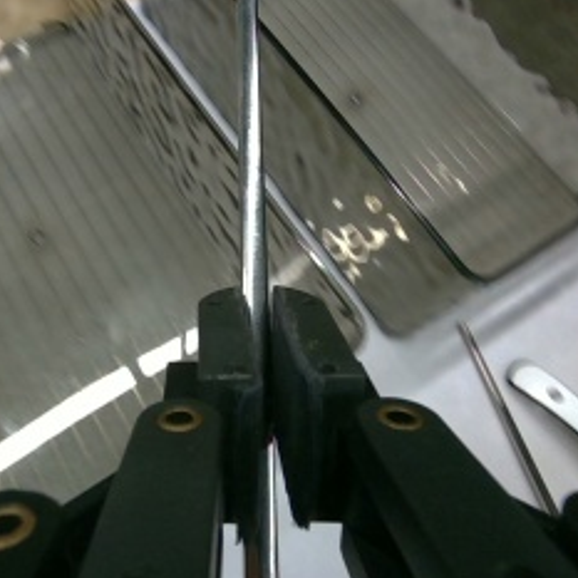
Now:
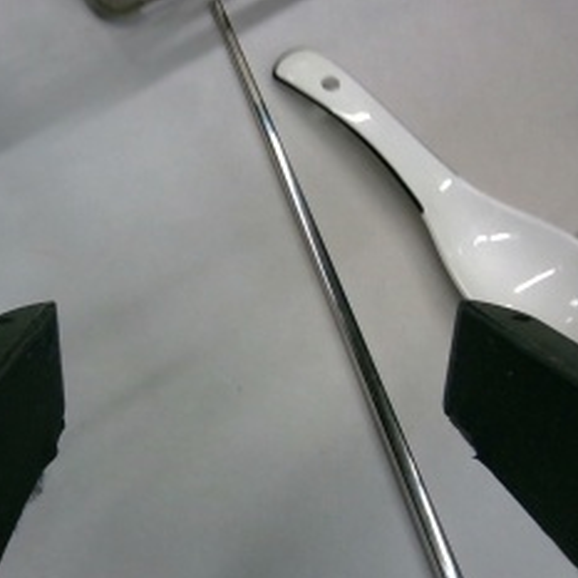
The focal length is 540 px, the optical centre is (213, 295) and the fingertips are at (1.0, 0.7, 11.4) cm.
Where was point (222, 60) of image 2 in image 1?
[470, 368]
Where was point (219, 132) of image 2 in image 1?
[475, 423]
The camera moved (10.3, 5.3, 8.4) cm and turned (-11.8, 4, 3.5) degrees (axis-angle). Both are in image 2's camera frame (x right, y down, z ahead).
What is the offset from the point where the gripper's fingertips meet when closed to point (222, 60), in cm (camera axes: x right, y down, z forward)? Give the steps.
Same point in image 1: (470, 368)
Lens distortion: small
Corrected for the turn = (470, 368) rotated by (11.8, -4, -3.5) degrees = (425, 242)
Shift in x = 425 - 222 = 203 px
Pixels from centre = 425 - 213 = 212 px
Depth = (focal length * move right - pixels from centre * move ahead) / shift = (540 * 10.3 - 212 * 8.4) / 203 = (5562 - 1780.8) / 203 = 3781.2 / 203 = 18.6 cm
Right of the camera = (x - centre x) * depth / focal length = (222 - 213) * 18.6 / 540 = 0.3 cm
Down from the camera = (y - centre y) * depth / focal length = (60 - 295) * 18.6 / 540 = -8.1 cm
From the fingertips = (right, down, depth) - fingertips = (0.3, -8.1, 18.6) - (1.0, 0.7, 11.4) = (-0.7, -8.8, 7.2) cm
Would closing now pinch that exact spot? no
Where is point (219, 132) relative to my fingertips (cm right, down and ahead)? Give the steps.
Same point in image 1: (475, 423)
Lens distortion: small
Corrected for the turn = (475, 423) rotated by (11.8, -4, -3.5) degrees = (428, 293)
Shift in x = 428 - 219 = 209 px
Pixels from centre = 428 - 213 = 215 px
Depth = (focal length * move right - pixels from centre * move ahead) / shift = (540 * 10.3 - 215 * 8.4) / 209 = (5562 - 1806) / 209 = 3756 / 209 = 18.0 cm
Right of the camera = (x - centre x) * depth / focal length = (219 - 213) * 18.0 / 540 = 0.2 cm
Down from the camera = (y - centre y) * depth / focal length = (132 - 295) * 18.0 / 540 = -5.4 cm
From the fingertips = (right, down, depth) - fingertips = (0.2, -5.4, 18.0) - (1.0, 0.7, 11.4) = (-0.8, -6.1, 6.6) cm
Would closing now pinch that exact spot? no
